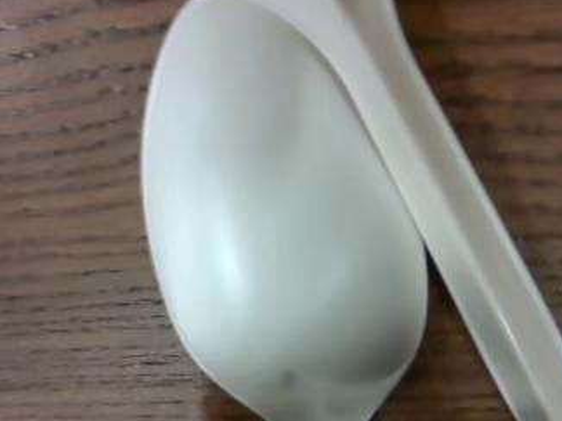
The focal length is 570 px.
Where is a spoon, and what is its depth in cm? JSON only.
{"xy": [287, 248], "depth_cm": 7.0}
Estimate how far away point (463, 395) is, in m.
0.087
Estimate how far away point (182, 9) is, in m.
0.065
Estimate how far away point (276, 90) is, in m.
0.066
